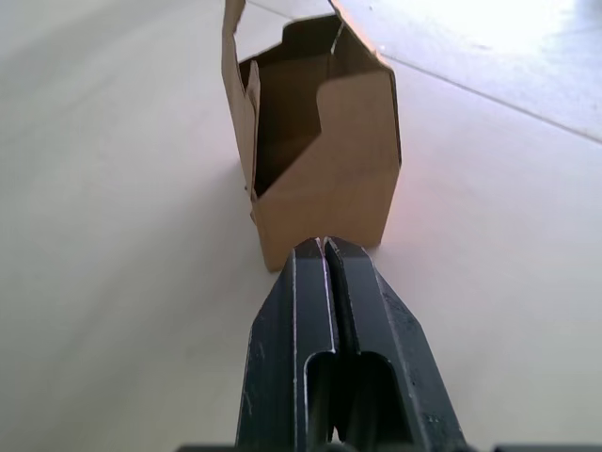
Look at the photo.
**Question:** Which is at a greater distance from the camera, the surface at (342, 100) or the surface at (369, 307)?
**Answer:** the surface at (342, 100)

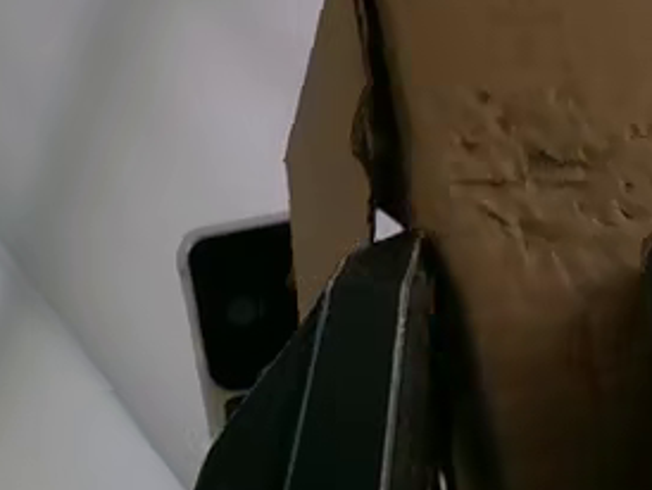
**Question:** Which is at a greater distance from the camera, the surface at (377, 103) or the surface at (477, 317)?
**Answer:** the surface at (377, 103)

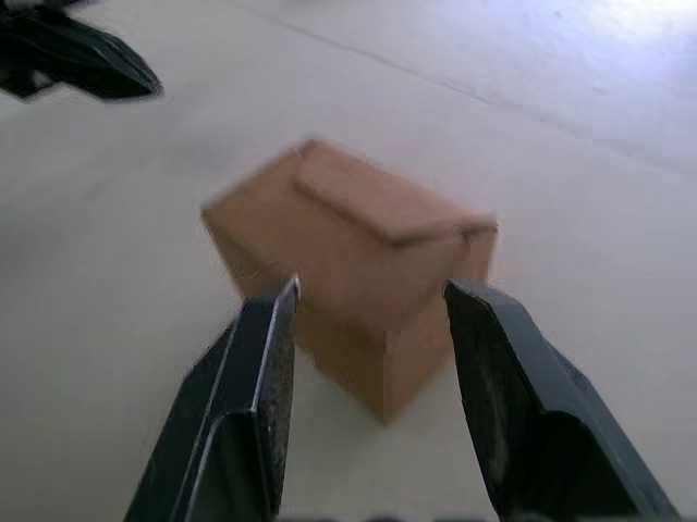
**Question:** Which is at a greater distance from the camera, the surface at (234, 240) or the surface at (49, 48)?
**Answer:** the surface at (49, 48)

